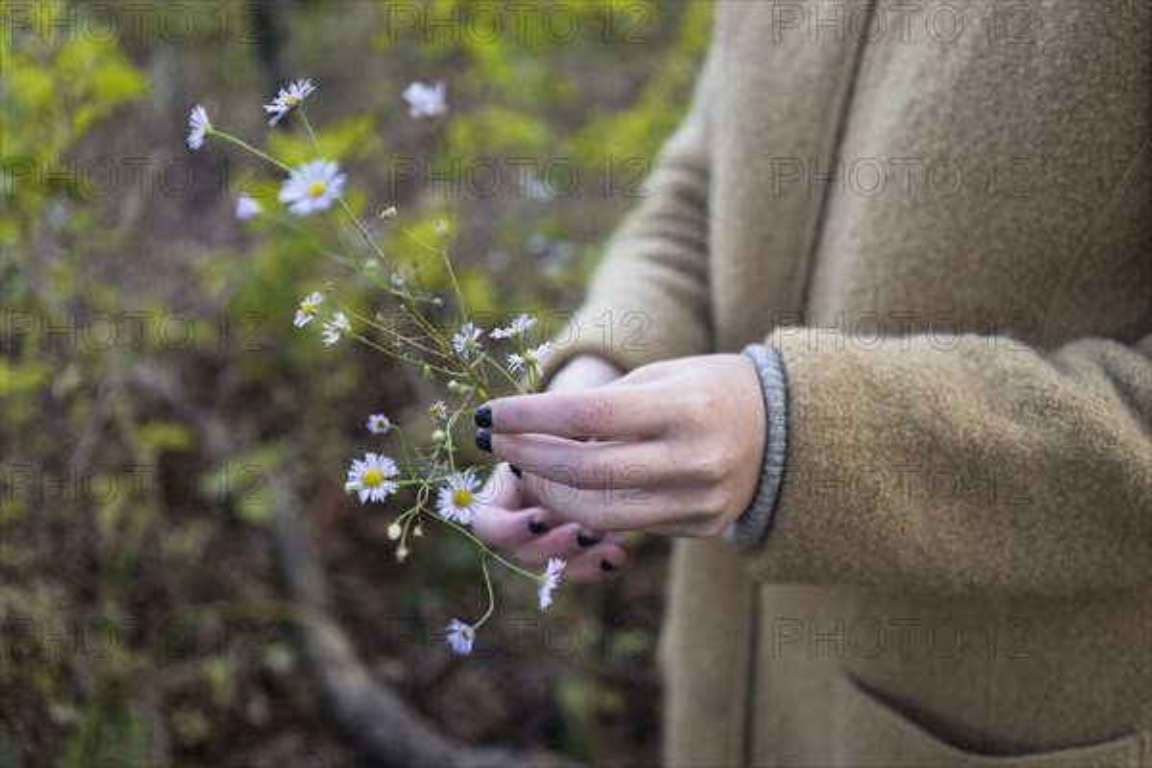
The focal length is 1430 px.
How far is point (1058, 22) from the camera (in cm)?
73.7
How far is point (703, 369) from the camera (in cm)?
68.9
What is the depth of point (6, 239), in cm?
111.8
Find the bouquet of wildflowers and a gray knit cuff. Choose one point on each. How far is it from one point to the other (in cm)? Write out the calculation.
Bouquet of wildflowers: pixel (408, 346), depth ~ 75.1 cm
Gray knit cuff: pixel (772, 448), depth ~ 70.3 cm
Difference in the image plane ~ 19.2 cm
Depth difference = 75.1 - 70.3 = 4.8 cm
Total distance = sqrt(difference in the image plane**2 + depth difference**2) = sqrt(19.2**2 + 4.8**2) = 19.8 cm
